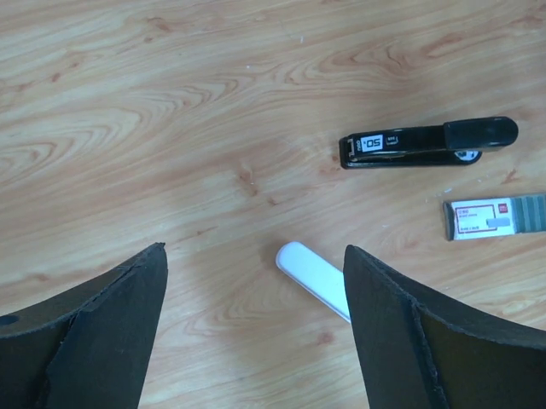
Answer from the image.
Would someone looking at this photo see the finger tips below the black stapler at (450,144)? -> yes
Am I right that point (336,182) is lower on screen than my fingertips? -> no
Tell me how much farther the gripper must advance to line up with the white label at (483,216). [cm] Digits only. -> 14.7
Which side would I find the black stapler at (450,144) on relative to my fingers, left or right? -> right
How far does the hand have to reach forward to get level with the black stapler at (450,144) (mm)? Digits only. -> 169
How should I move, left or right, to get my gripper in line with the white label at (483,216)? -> right
